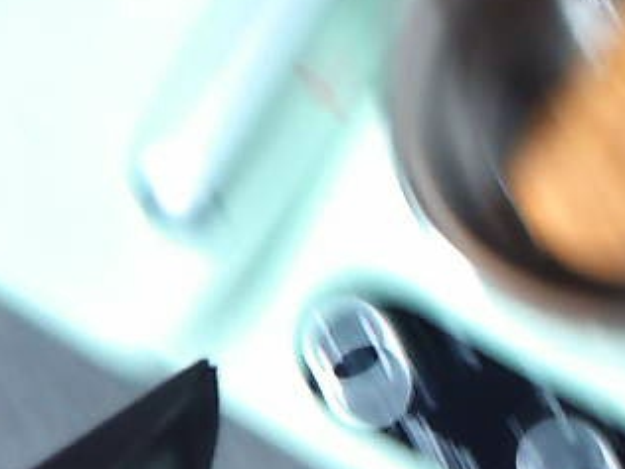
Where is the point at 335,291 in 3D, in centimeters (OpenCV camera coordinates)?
(0.8, 2.0, 32.2)

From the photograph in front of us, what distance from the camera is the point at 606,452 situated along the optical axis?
0.988 feet

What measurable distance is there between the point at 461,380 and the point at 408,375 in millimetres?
19

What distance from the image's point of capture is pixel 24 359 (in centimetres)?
41.4

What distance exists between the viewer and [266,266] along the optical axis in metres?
0.329

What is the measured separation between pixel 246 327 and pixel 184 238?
46mm

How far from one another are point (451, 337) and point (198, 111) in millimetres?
116

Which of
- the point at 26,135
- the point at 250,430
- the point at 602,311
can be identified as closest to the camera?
the point at 602,311

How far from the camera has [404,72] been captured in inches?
9.45

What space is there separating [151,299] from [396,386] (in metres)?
0.089

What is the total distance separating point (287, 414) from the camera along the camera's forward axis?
0.331 meters

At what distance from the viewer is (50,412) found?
41.1 cm

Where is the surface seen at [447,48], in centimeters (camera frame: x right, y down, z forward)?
(3.7, -5.1, 24.1)

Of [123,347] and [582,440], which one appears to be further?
[123,347]

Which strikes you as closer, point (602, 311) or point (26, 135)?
point (602, 311)

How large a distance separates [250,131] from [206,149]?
0.053 feet

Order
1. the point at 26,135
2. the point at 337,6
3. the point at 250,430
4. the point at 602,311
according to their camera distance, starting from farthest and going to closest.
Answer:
the point at 250,430 > the point at 26,135 > the point at 337,6 > the point at 602,311

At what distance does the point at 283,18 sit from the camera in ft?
0.947

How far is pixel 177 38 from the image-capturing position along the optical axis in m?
0.296

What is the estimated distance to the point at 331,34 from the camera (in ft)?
0.983

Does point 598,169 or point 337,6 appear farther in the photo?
point 337,6

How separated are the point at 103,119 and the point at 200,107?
35 millimetres

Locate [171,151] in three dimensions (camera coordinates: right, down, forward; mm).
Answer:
(-44, -26, 289)
